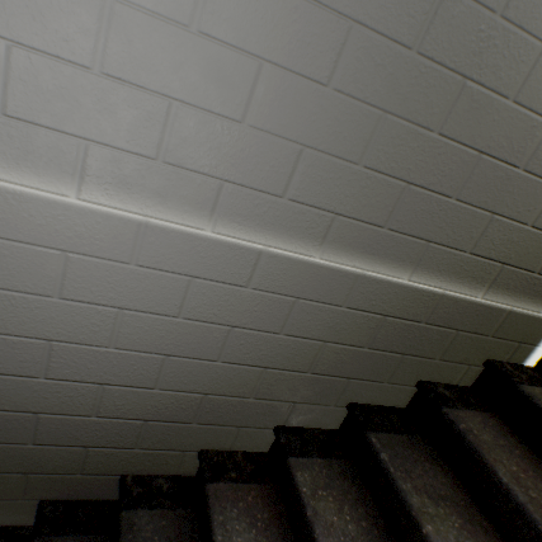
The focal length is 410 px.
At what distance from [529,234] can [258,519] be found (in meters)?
1.54

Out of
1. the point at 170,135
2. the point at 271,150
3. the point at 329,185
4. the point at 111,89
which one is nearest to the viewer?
the point at 111,89

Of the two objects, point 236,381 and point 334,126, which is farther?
point 236,381

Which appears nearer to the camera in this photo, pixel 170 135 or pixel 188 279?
pixel 170 135

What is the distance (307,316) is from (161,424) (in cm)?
74

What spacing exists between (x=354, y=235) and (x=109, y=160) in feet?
2.71

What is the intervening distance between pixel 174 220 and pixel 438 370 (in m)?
1.42

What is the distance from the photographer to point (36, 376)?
133 cm

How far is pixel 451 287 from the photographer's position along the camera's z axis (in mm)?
1693

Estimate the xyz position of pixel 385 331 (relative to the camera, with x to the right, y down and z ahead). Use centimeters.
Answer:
(46, 26, 171)

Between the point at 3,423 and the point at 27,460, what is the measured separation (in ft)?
0.71

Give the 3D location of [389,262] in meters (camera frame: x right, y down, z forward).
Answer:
(0.43, -0.03, 1.54)

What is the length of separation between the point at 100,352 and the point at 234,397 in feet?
1.88

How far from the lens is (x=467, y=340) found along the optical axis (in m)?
1.88

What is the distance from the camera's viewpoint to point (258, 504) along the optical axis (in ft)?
5.26

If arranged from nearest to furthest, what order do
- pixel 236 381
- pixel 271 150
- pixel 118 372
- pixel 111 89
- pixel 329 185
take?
pixel 111 89 → pixel 271 150 → pixel 329 185 → pixel 118 372 → pixel 236 381

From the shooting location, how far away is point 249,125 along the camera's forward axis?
1.16 meters

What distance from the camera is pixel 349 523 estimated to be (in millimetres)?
1486

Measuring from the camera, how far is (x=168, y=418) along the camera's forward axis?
5.23ft

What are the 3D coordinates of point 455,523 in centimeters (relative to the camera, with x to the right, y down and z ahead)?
(64, 89, 145)

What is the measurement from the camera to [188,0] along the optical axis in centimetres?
98

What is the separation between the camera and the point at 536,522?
137 cm

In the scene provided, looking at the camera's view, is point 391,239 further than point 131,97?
Yes
